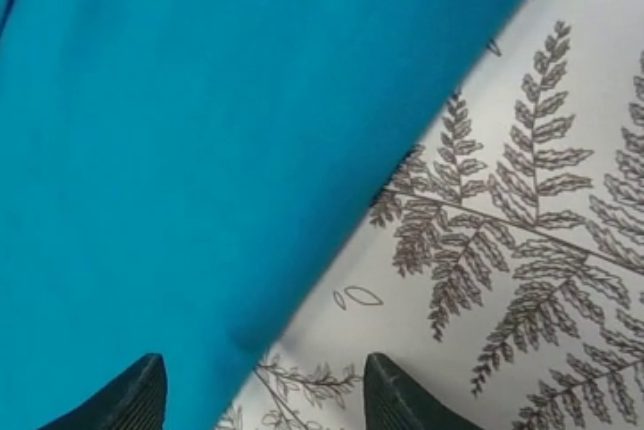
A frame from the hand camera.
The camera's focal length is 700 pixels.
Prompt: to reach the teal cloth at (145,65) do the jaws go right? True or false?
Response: false

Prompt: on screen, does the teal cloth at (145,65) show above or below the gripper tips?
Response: above

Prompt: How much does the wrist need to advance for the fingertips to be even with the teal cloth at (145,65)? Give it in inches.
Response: approx. 2.7 inches

